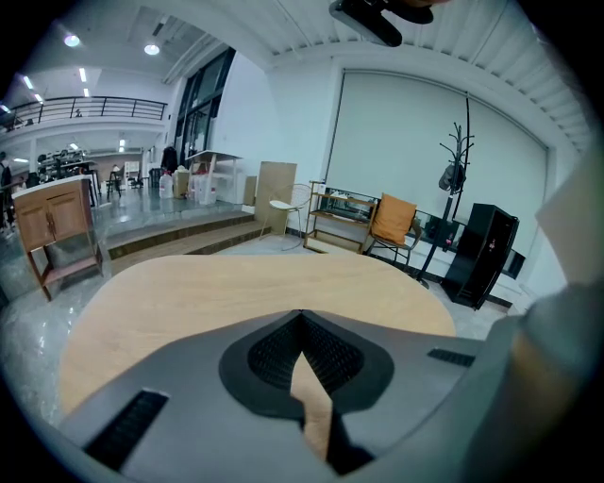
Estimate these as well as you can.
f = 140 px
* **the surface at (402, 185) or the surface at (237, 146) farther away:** surface at (237, 146)
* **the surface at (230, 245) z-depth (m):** 1.45
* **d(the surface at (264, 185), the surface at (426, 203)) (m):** 2.23
